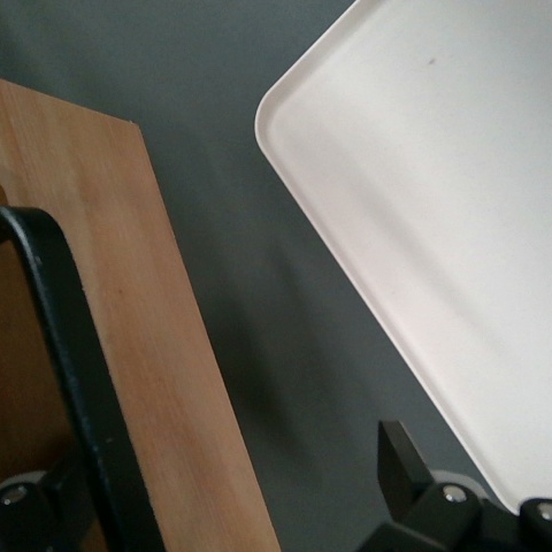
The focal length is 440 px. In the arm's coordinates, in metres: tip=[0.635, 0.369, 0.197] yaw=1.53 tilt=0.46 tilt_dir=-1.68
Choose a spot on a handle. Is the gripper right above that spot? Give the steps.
Handle: pixel (69, 346)
Spot straight below the gripper: (243, 428)
Error right in the picture ~ -0.016 m
Error up in the picture ~ 0.040 m
Picture right, in the arm's axes = (cos(yaw), sin(yaw)) = (cos(1.53), sin(1.53)) = (0.041, 0.999)
Picture up, in the arm's axes = (-sin(yaw), cos(yaw)) = (-0.999, 0.041)
Move = error right * picture right + error up * picture up = -0.016 * (0.041, 0.999) + 0.040 * (-0.999, 0.041) = (-0.041, -0.014) m
Target = tip + move = (0.635, 0.369) + (-0.041, -0.014) = (0.594, 0.355) m
Distance to move = sqrt((-0.041)**2 + (-0.014)**2) = 0.043 m
Lined up (within 0.02 m)? 0.043 >= 0.02, so no
